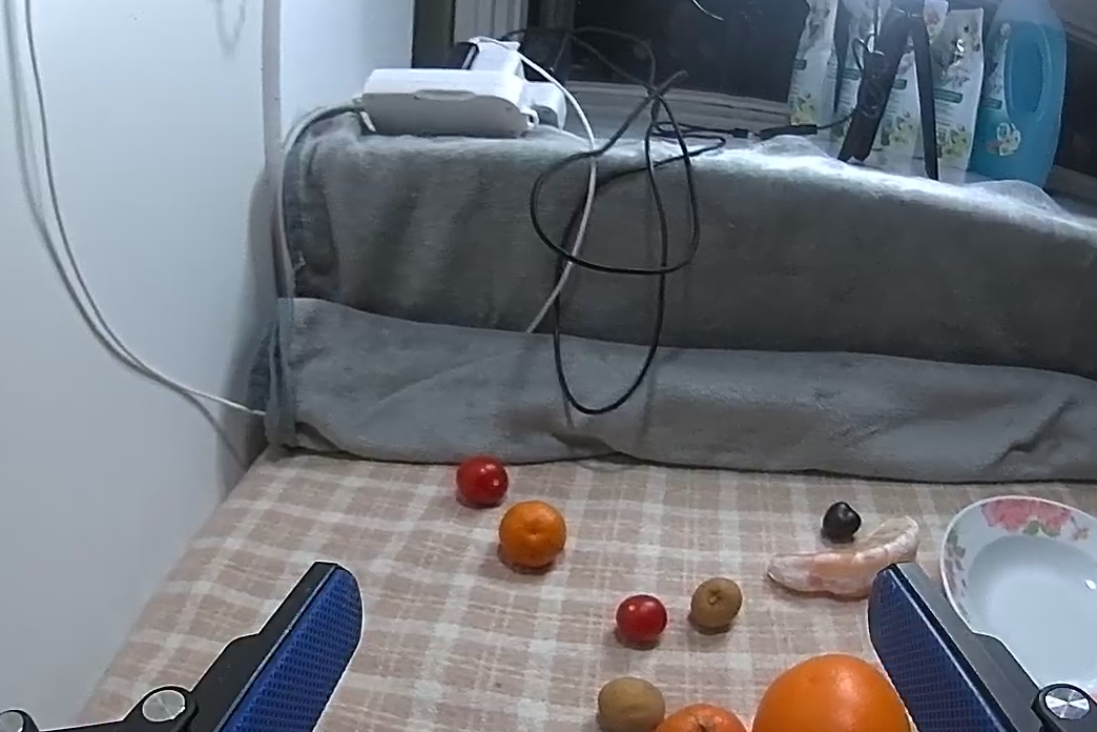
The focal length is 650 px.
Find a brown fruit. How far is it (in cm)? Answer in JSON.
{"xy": [629, 705], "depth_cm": 25.0}
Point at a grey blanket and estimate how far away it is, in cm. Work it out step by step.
Location: (851, 320)
Endpoints: (738, 467), (753, 148)
Size in the image = √((753 - 738)² + (467 - 148)²) = 319 px
True size ≈ 21.9 cm
Distance from the camera = focal length × true size / size in the image = 650 × 21.9 / 319 = 44.6 cm
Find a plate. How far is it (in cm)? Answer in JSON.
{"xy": [1038, 576], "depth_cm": 33.7}
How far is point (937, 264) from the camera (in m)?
0.425
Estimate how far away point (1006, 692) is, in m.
0.067
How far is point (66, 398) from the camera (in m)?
0.227
